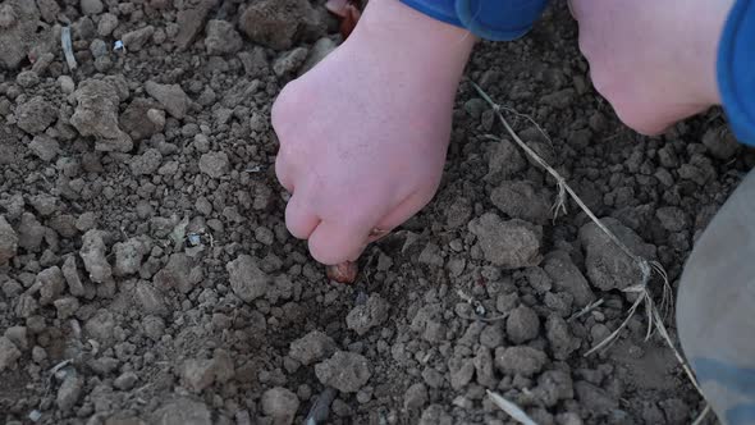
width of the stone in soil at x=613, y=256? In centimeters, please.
About 4.2 centimetres, judging by the image.
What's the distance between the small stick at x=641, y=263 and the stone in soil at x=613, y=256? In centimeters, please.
I get 1.6 centimetres.
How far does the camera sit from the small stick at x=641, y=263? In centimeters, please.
82.5 centimetres.
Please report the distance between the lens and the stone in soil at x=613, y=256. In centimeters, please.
The stone in soil at x=613, y=256 sits about 82.8 centimetres away.
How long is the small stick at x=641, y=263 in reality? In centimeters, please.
My estimate is 20.9 centimetres.
